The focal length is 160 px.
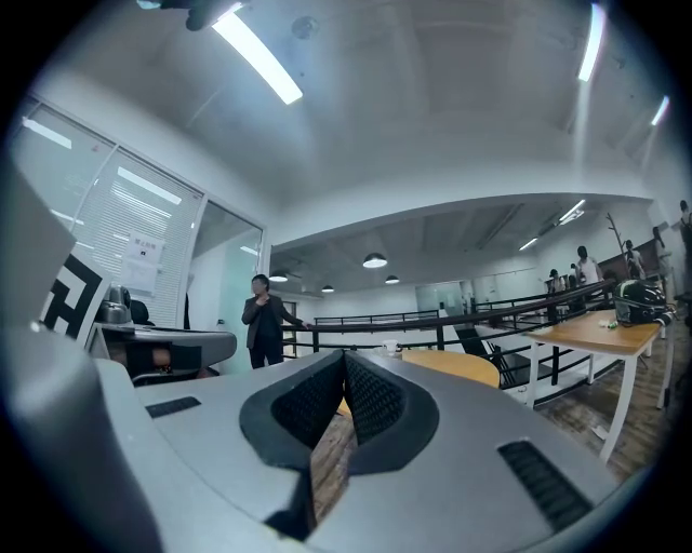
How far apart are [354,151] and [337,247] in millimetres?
3354

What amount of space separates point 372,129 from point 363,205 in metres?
1.340

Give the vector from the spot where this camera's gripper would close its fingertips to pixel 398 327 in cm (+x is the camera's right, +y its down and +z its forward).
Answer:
(49.4, 45.4, 136.5)

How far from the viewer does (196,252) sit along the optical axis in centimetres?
130.5

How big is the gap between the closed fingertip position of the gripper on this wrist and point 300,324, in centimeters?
193.5

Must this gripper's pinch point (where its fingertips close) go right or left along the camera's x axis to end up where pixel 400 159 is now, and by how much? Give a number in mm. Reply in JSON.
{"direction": "right", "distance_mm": 701}

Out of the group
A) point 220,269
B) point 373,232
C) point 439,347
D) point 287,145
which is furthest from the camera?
point 373,232

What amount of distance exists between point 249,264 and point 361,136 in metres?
2.463

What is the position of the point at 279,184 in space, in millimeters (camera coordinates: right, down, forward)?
(-1171, -1569, 2512)

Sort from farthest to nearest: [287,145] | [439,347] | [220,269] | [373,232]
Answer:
[373,232]
[287,145]
[220,269]
[439,347]

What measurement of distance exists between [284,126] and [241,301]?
8.035ft

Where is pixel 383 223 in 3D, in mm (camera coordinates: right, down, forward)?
(422, -600, 1833)

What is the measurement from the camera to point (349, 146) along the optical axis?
2167 millimetres

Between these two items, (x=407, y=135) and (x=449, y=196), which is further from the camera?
(x=407, y=135)

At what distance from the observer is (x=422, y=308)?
18.989 ft

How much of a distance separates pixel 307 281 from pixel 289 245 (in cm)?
330.2

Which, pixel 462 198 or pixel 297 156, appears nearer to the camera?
pixel 462 198

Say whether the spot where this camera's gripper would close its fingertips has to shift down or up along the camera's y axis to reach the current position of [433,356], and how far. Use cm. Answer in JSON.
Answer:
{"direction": "down", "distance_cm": 51.8}

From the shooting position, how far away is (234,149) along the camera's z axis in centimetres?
167.9

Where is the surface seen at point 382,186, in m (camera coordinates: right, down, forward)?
(0.424, -1.065, 1.812)

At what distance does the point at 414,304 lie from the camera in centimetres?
587.1

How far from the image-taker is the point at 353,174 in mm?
2039

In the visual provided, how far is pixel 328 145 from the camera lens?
6.917 ft

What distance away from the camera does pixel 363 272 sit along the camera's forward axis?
6.634m

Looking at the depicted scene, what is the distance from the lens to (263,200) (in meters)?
2.169

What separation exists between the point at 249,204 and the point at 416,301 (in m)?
5.957

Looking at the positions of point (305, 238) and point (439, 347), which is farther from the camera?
point (305, 238)
